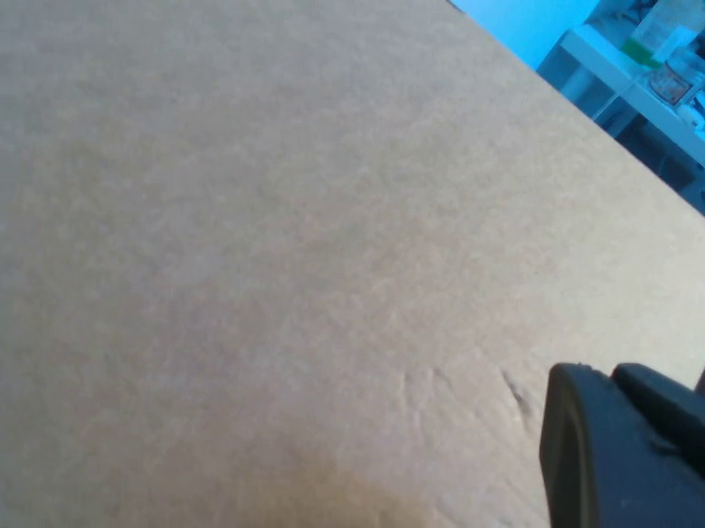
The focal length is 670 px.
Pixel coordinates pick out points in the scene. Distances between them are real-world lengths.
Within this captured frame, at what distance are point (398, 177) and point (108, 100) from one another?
0.076m

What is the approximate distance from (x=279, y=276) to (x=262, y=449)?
0.040 metres

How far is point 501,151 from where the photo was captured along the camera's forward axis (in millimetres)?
215

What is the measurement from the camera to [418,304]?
0.157 metres

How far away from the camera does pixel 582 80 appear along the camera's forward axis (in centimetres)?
117.2

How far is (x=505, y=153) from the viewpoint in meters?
0.215

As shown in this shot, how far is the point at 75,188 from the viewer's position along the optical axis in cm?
13.9

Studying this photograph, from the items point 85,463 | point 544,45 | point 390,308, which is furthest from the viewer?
point 544,45

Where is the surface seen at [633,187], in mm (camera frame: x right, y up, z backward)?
(101, 30, -236)

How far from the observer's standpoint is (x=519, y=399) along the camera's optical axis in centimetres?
15.2

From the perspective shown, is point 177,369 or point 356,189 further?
point 356,189

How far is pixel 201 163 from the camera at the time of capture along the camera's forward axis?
0.512 ft

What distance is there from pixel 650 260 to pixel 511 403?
0.091m

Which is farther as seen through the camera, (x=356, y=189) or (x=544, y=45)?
(x=544, y=45)

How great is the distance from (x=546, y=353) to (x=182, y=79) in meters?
0.115

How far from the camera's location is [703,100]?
1.131 metres

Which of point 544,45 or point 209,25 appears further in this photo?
point 544,45

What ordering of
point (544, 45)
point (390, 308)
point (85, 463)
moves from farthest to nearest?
point (544, 45)
point (390, 308)
point (85, 463)

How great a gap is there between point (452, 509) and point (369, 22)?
16.7 cm

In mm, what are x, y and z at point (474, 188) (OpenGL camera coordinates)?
(38, 25, -195)

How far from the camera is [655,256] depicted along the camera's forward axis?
8.41 inches

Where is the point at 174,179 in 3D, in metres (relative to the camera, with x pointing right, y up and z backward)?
(-0.038, 0.021, -0.150)
